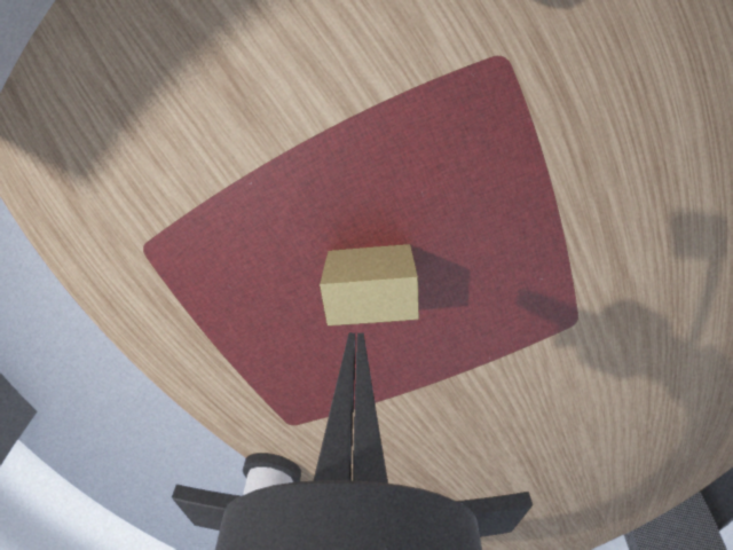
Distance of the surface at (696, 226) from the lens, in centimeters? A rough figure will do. Approximately 29 centimeters
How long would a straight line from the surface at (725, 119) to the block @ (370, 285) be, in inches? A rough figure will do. Approximately 17 inches
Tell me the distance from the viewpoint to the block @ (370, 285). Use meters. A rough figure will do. Approximately 0.26 meters
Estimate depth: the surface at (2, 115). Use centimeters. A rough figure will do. Approximately 23 centimeters
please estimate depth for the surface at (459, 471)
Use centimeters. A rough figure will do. Approximately 49 centimeters
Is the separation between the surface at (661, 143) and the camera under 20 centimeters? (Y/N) N
